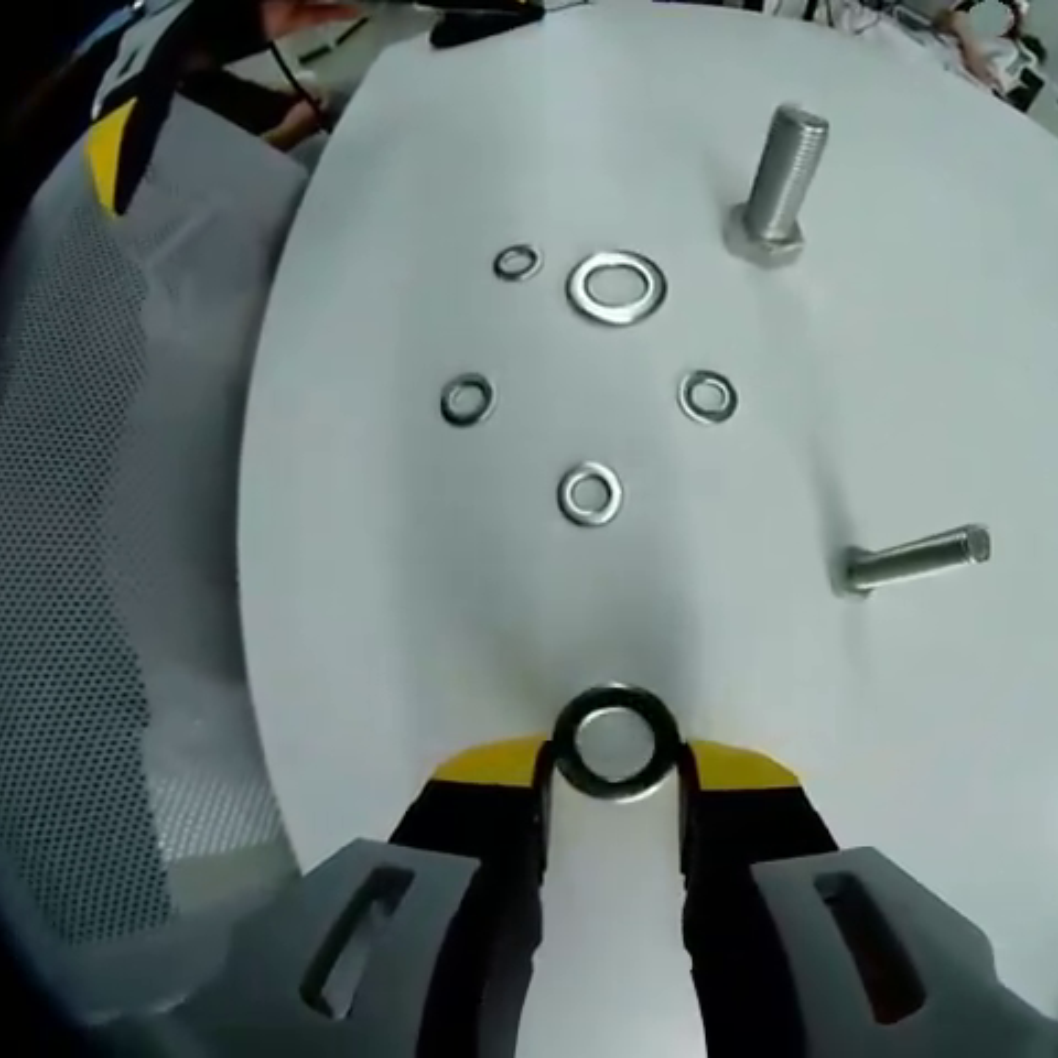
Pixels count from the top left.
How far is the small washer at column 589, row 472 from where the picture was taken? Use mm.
141 millimetres.

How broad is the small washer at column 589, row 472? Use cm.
1.9 centimetres.

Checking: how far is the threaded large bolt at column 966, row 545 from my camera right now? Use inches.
3.0 inches.

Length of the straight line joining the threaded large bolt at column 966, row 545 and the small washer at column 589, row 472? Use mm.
105 millimetres.

